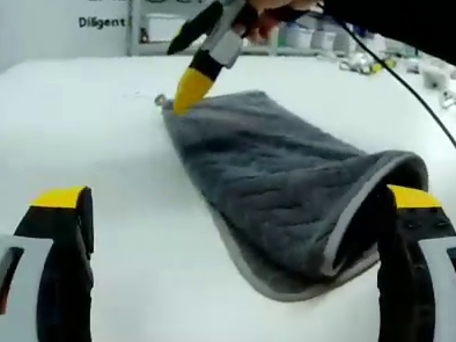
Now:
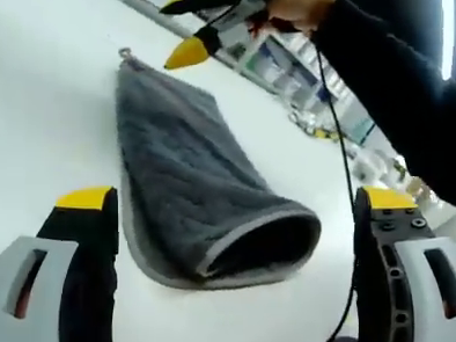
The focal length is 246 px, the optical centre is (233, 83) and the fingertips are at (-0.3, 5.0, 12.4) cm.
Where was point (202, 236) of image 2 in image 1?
[313, 239]
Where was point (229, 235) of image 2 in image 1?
[340, 223]
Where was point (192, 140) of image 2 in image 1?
[262, 146]
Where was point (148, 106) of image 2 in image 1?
[205, 136]
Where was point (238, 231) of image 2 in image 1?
[347, 213]
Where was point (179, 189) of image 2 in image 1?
[270, 202]
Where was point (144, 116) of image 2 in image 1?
[205, 148]
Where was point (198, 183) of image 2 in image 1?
[286, 186]
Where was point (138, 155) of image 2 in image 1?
[217, 190]
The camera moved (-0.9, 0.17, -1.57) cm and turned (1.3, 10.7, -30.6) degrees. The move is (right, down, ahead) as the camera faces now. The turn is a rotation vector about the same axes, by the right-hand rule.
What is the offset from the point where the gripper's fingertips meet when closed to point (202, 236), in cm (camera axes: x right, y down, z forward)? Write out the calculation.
In image 1: (313, 239)
Lens distortion: too large to triangulate
Depth by eye ≈ 14.1 cm
Right of the camera ≈ -2.1 cm
Down from the camera ≈ 10.3 cm
From the fingertips = (right, down, depth) - fingertips = (-2.1, 10.3, 14.1) - (-0.3, 5.0, 12.4) = (-1.8, 5.3, 1.7) cm
Would the fingertips close on that exact spot? no
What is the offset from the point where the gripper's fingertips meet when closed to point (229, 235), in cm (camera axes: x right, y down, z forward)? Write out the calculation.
In image 1: (340, 223)
Lens distortion: too large to triangulate
Depth by eye ≈ 13.7 cm
Right of the camera ≈ -0.3 cm
Down from the camera ≈ 9.9 cm
From the fingertips = (right, down, depth) - fingertips = (-0.3, 9.9, 13.7) - (-0.3, 5.0, 12.4) = (0.0, 4.9, 1.3) cm
Would the fingertips close on that exact spot? no
